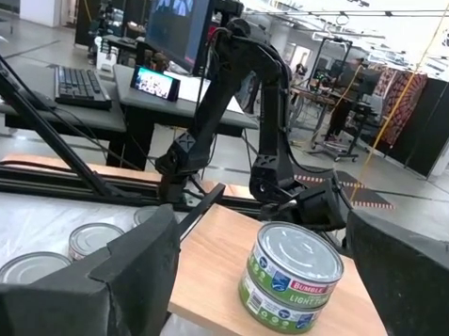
Hooking the green-labelled tin seen at (294, 264) and towing it rightward across the picture would take it which way, toward the centre or away from the centre?
Away from the centre.
If the silver-lidded tin seen at (93, 235) were slid sideways to the farther side edge of the photo, which edge would it reach, left or right?
Right.
